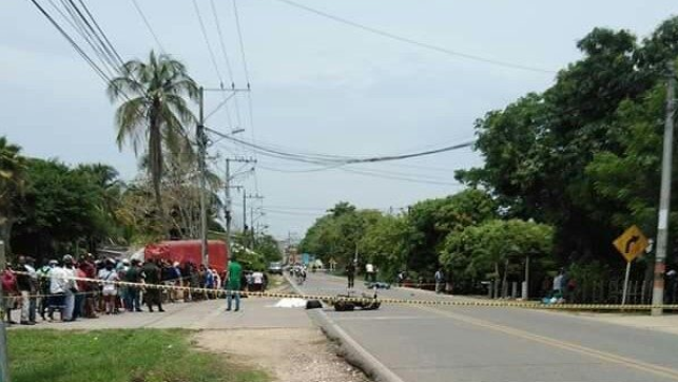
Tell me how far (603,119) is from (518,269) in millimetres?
13644

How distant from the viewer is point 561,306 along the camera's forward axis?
27168mm

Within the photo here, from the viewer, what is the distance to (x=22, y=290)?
1952cm

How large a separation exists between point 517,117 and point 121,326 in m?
28.5

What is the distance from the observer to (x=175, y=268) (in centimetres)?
3211

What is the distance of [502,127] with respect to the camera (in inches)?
1693

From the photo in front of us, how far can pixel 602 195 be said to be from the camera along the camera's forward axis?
29591 mm

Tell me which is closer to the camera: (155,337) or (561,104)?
(155,337)

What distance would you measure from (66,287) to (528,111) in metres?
27.1

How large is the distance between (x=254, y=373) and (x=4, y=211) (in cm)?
2530

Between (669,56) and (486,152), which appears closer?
(669,56)

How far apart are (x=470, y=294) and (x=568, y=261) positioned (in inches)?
591

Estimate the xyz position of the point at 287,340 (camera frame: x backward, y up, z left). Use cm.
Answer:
(-1637, -301, 104)

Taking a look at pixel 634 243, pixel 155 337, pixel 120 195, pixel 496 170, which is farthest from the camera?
pixel 120 195

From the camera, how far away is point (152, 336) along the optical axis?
52.5 feet

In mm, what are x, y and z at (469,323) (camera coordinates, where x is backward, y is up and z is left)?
(-20374, -3319, -3279)

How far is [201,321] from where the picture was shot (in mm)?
21148

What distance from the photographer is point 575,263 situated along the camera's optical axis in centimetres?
3509

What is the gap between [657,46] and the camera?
30641mm

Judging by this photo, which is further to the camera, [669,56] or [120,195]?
[120,195]

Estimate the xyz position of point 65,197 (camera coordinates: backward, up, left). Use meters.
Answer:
(-42.79, -0.36, 14.42)

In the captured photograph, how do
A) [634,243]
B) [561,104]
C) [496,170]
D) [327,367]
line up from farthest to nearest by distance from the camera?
1. [496,170]
2. [561,104]
3. [634,243]
4. [327,367]

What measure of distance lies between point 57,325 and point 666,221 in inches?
699
